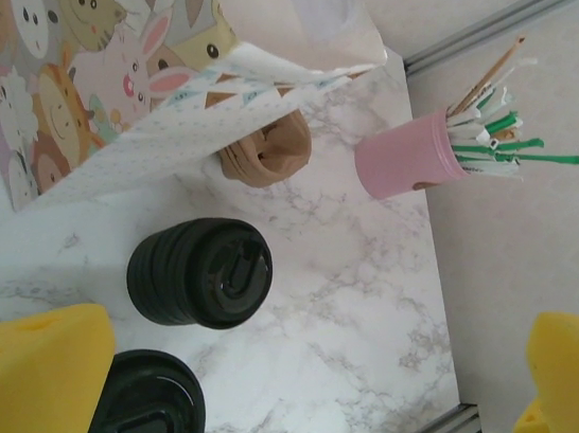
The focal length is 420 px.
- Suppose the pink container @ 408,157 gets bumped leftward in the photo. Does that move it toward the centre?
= yes
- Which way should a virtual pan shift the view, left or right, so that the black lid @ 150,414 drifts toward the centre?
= left
